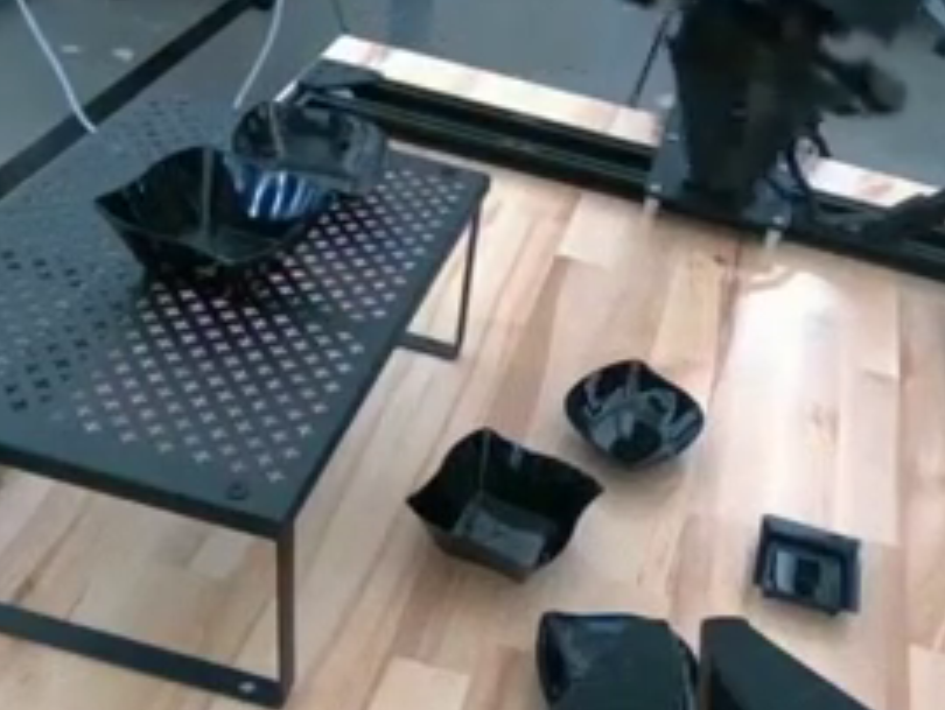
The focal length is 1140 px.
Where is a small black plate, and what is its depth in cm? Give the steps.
Position in the image: (810, 557)
Opposite edges: (758, 553), (860, 580)
Size in the image = √((860 - 758)² + (580 - 553)²) = 106 px
True size ≈ 6.1 cm
Depth = focal length · true size / size in the image = 1140 · 6.1 / 106 = 65.6 cm
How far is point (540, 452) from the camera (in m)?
0.71
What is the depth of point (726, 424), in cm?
76.6
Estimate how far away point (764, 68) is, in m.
0.60
